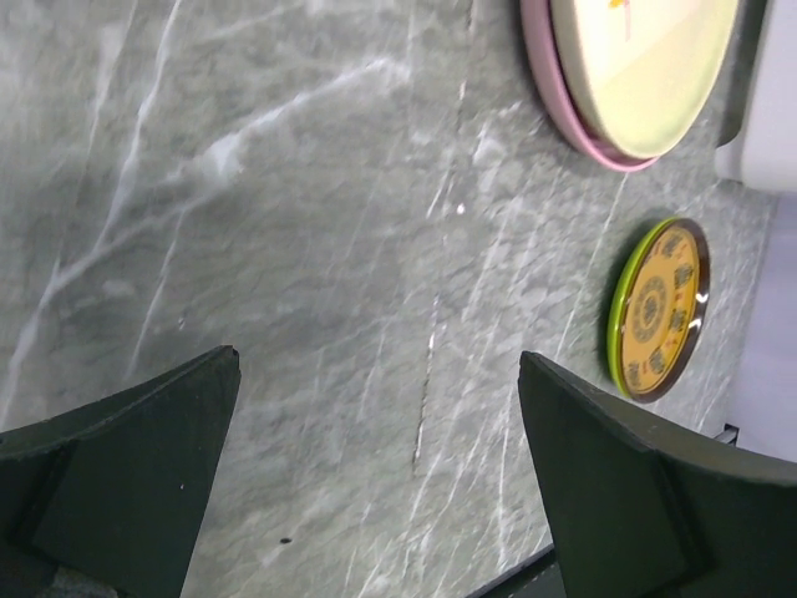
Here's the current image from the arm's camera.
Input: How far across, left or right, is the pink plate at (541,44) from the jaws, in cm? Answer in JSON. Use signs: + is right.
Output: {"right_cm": 7.1}
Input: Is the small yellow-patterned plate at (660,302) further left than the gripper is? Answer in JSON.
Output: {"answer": false}
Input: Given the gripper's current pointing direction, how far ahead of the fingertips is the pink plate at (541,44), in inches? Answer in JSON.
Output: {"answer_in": 6.1}
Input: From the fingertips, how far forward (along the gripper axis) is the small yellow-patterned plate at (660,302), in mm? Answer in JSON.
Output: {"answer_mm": 181}
